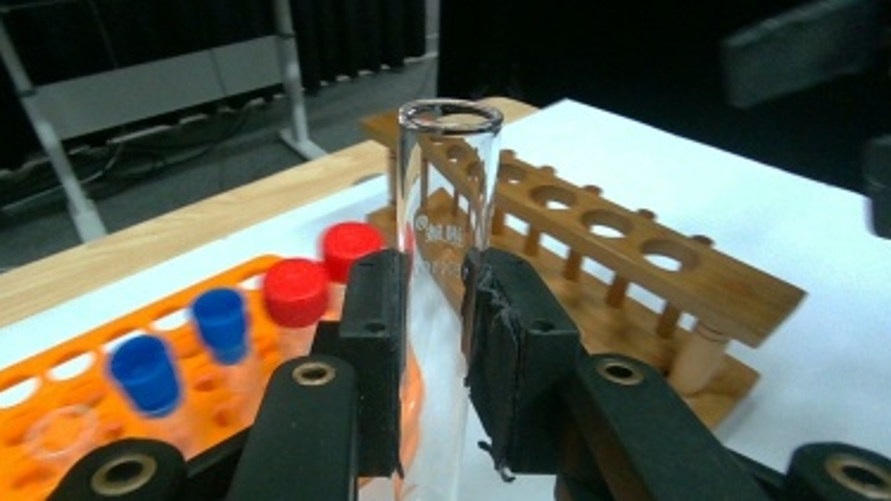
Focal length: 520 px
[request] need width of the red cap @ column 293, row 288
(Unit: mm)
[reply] My estimate is 17 mm.
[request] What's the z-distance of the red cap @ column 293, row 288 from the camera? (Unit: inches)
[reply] That's 5.8 in.
